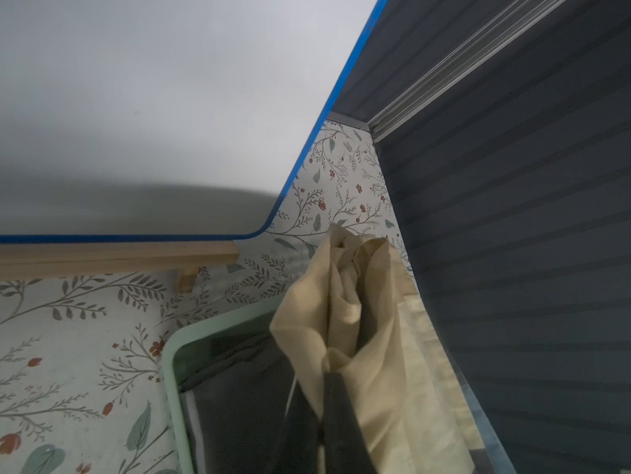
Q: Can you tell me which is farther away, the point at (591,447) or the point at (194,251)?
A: The point at (591,447).
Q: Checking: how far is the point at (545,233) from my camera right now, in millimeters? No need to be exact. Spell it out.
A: Four hundred forty-five millimetres.
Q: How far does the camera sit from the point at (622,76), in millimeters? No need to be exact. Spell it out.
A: Three hundred seventy-one millimetres.
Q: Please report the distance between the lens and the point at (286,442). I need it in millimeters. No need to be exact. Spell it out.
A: Sixty-four millimetres.
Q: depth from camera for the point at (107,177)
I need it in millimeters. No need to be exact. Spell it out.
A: One hundred forty-eight millimetres.
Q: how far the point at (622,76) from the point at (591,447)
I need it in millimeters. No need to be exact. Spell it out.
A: Five hundred thirty millimetres.
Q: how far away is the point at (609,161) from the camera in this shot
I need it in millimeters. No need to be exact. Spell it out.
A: Three hundred eighty-five millimetres.
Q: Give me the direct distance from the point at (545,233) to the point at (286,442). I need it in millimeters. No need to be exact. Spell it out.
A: Five hundred fifty-one millimetres.
